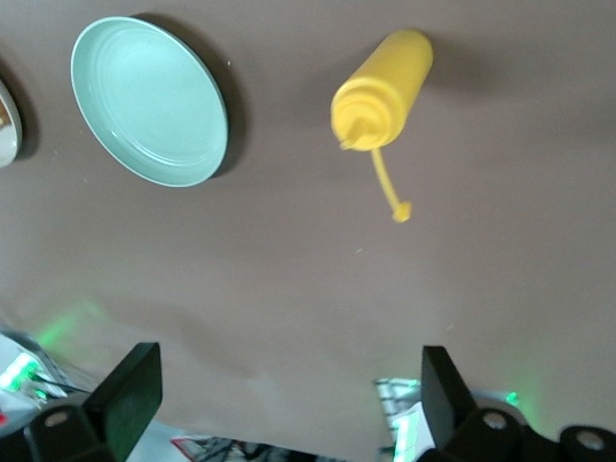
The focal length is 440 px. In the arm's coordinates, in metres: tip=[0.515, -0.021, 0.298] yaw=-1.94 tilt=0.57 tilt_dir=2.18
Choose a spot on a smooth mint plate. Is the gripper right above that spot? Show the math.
Smooth mint plate: pixel (148, 99)
Spot straight below the gripper: (419, 87)
Offset right in the picture ≈ -0.304 m
Offset up in the picture ≈ -0.046 m
Picture right, in the arm's axes = (cos(yaw), sin(yaw)) = (cos(-1.94), sin(-1.94)) = (-0.361, -0.933)
Picture up, in the arm's axes = (-sin(yaw), cos(yaw)) = (0.933, -0.361)
Move = offset right × picture right + offset up × picture up = -0.304 × (-0.361, -0.933) + (-0.046) × (0.933, -0.361) = (0.067, 0.300) m
Goal = tip + move = (0.515, -0.021) + (0.067, 0.300) = (0.582, 0.279) m
Distance to move = √(0.067² + 0.300²) = 0.307 m
Lined up (within 0.02 m)? 0.307 ≥ 0.02, so no
